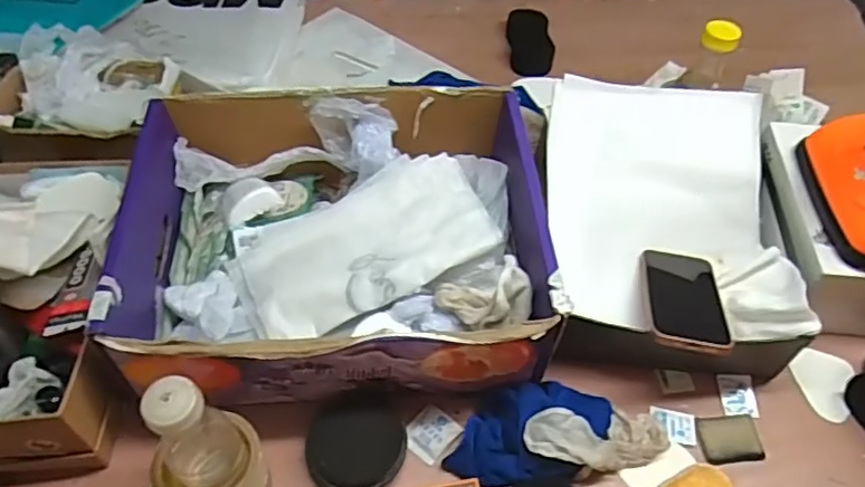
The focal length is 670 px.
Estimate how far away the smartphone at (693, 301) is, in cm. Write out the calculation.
Opposite edges: (687, 255), (687, 349)
True size across the line of sight ≈ 9.3 cm
Size in the image = 349 - 255 = 94 px
Depth = focal length × true size / size in the image = 670 × 9.3 / 94 = 66.3 cm
